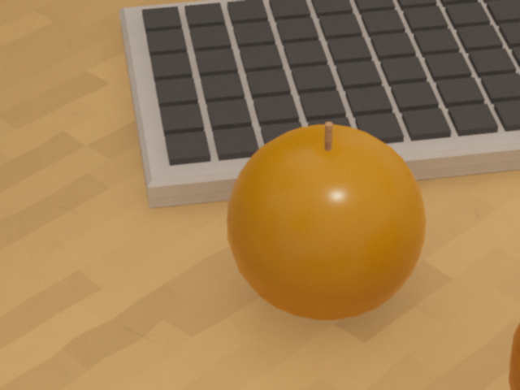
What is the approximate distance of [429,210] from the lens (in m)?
0.546

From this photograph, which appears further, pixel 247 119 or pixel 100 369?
pixel 247 119

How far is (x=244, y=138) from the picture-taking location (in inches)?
21.82

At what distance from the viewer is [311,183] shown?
0.462 m

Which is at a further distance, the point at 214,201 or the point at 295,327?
the point at 214,201

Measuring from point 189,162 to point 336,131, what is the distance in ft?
0.274

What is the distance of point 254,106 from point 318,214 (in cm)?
12.4

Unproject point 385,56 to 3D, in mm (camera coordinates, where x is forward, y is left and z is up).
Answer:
(600, -53, 58)

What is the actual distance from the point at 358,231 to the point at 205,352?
7.1 cm

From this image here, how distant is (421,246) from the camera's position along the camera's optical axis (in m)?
0.483

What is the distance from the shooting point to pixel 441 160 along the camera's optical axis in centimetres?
55.3

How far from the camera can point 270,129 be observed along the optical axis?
559 millimetres

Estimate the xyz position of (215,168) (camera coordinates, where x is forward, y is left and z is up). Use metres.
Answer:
(0.544, 0.017, 0.010)

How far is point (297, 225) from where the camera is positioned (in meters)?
0.459

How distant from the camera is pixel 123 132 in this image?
58.6 cm

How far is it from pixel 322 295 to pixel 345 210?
0.030 meters

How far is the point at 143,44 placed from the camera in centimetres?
61.3

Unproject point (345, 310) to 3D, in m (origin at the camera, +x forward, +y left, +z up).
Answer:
(0.475, -0.029, -0.039)

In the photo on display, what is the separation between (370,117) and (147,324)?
0.131 m

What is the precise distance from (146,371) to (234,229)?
0.185 ft

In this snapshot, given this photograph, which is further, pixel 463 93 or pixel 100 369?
pixel 463 93
